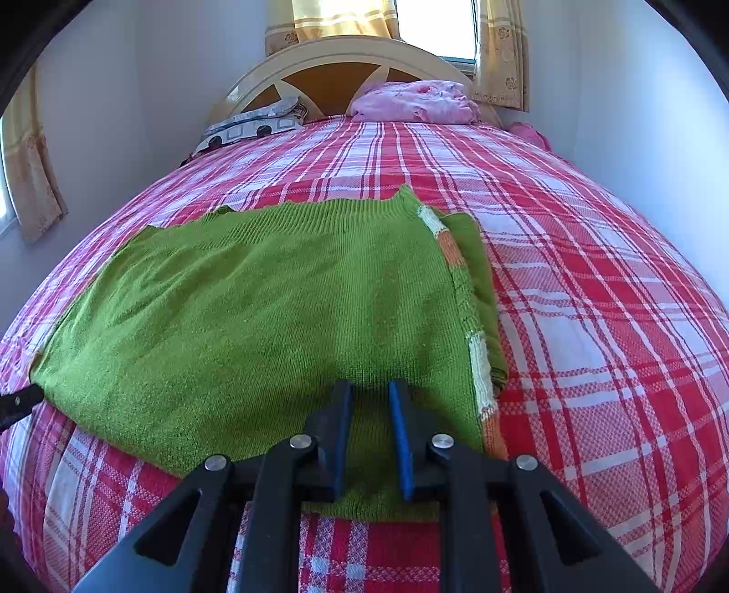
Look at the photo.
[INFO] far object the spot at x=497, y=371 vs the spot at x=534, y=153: The spot at x=534, y=153.
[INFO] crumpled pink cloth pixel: x=415, y=103
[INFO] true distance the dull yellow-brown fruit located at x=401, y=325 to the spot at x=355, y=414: No dull yellow-brown fruit in view.
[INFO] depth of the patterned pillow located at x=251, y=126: 106 centimeters.
